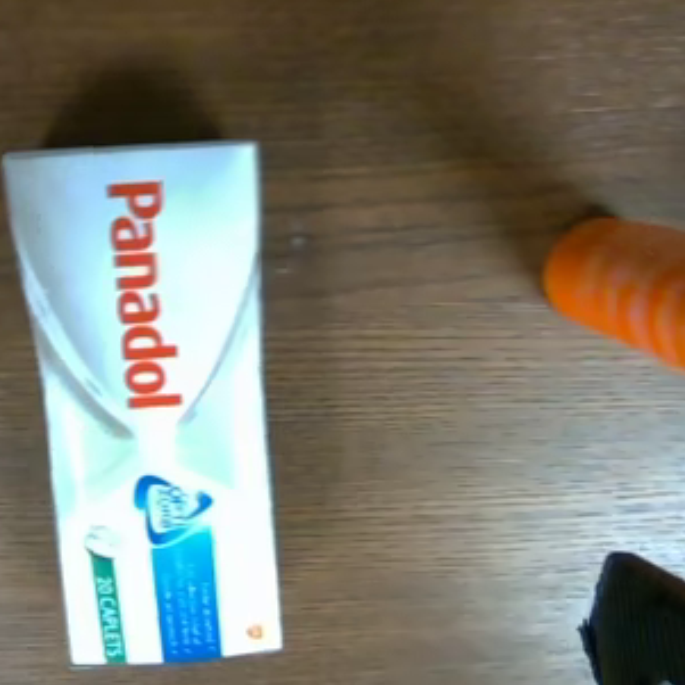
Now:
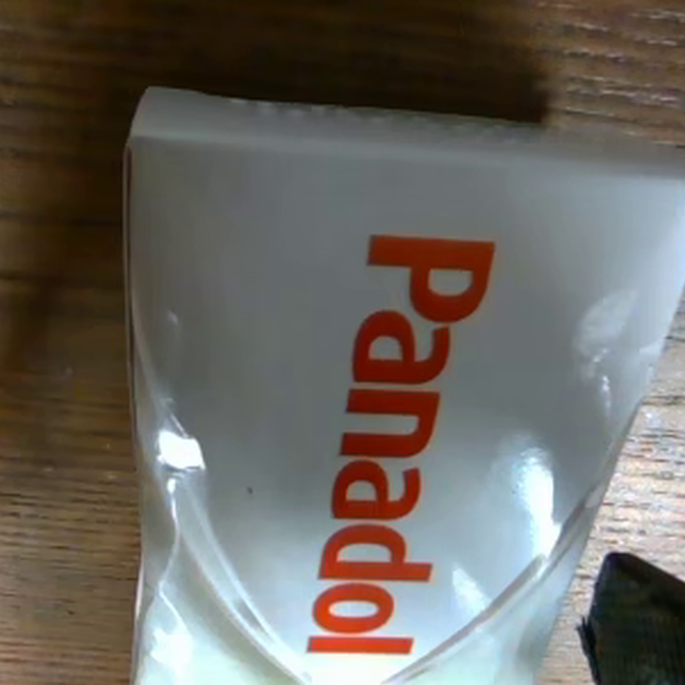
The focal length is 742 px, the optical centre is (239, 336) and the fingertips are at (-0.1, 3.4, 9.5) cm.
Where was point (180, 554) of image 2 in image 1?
[53, 353]
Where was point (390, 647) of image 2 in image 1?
[171, 401]
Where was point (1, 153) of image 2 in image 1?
out of view
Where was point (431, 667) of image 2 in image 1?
[197, 412]
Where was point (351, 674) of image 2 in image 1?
[155, 421]
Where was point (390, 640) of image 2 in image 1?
[170, 396]
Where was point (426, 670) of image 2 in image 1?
[195, 414]
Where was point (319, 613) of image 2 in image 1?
[129, 382]
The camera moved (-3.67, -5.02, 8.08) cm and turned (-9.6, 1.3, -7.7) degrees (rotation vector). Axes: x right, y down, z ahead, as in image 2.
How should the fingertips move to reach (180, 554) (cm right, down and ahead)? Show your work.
In image 1: (53, 353)
Lens distortion: small
With the camera's turn undone = (53, 353) rotated by (9.6, -1.3, 7.7) degrees = (40, 201)
Disparity in y = 201 - 554 = -353 px
Pixels from centre = 201 - 336 = -135 px
Depth = (focal length · move down - pixels from centre · move ahead) / disparity = (742 · (-5.02) - (-135) · 8.08) / (-353) = (-3724.84 - (-1090.8)) / (-353) = -2634.04 / (-353) = 7.5 cm
Right of the camera = (x - centre x) · depth / focal length = (180 - 239) · 7.5 / 742 = -0.6 cm
Down from the camera = (y - centre y) · depth / focal length = (554 - 336) · 7.5 / 742 = 2.2 cm
Offset = (right, down, depth) - fingertips = (-0.6, 2.2, 7.5) - (-0.1, 3.4, 9.5) = (-0.5, -1.2, -2.0) cm
Between the fingers? no
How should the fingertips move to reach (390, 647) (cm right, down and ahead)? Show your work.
In image 1: (171, 401)
Lens distortion: small
With the camera's turn undone = (171, 401) rotated by (9.6, -1.3, 7.7) degrees = (154, 266)
Disparity in y = 266 - 647 = -381 px
Pixels from centre = 266 - 336 = -70 px
Depth = (focal length · move down - pixels from centre · move ahead) / disparity = (742 · (-5.02) - (-70) · 8.08) / (-381) = (-3724.84 - (-565.6)) / (-381) = -3159.24 / (-381) = 8.3 cm
Right of the camera = (x - centre x) · depth / focal length = (390 - 239) · 8.3 / 742 = 1.7 cm
Down from the camera = (y - centre y) · depth / focal length = (647 - 336) · 8.3 / 742 = 3.5 cm
Offset = (right, down, depth) - fingertips = (1.7, 3.5, 8.3) - (-0.1, 3.4, 9.5) = (1.8, 0.1, -1.2) cm
Between the fingers? yes
